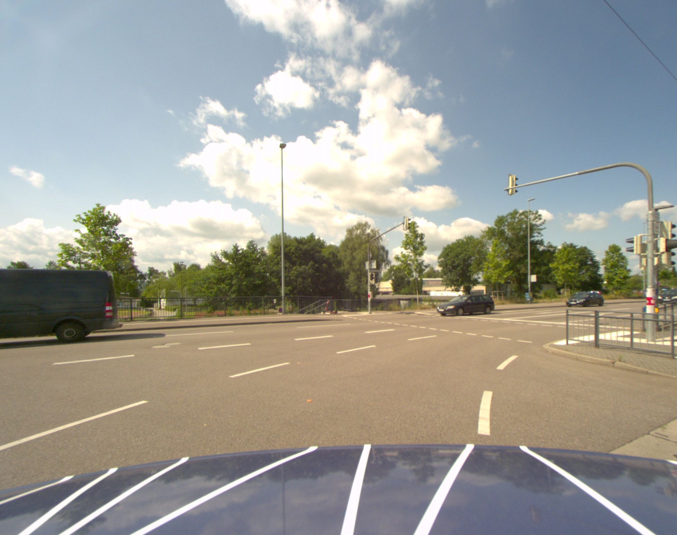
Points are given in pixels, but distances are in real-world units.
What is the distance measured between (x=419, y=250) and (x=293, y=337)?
18.8m

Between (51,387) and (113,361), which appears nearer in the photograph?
(51,387)

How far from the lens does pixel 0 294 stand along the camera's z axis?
11.0 m

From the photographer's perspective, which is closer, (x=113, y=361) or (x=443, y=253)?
(x=113, y=361)

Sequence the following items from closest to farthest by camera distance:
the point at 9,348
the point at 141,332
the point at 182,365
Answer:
1. the point at 182,365
2. the point at 9,348
3. the point at 141,332

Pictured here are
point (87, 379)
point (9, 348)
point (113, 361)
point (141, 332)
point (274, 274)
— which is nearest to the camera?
point (87, 379)

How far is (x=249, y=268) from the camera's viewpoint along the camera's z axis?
4555 cm

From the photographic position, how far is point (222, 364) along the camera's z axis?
25.1 feet

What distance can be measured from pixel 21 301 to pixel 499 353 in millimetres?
15319

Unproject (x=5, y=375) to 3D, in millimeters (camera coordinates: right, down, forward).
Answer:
(-7220, 2389, 7252)

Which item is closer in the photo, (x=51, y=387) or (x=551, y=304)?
(x=51, y=387)

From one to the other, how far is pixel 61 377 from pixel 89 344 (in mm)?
5849

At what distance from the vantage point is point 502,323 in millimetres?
15210

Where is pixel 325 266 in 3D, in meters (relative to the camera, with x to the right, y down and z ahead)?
(-1.98, -0.04, 53.52)

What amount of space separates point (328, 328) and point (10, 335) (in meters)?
11.1

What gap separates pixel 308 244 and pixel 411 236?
26.3 m

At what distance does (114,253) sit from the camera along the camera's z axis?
20284 millimetres

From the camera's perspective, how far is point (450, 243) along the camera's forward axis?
6290 cm

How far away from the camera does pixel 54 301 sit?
38.0 ft

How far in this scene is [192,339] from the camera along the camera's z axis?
12405mm

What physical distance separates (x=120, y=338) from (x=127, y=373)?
7592mm

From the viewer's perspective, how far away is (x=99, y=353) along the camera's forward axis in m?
9.87

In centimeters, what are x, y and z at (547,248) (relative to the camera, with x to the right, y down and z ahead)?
(3941, -364, 5384)
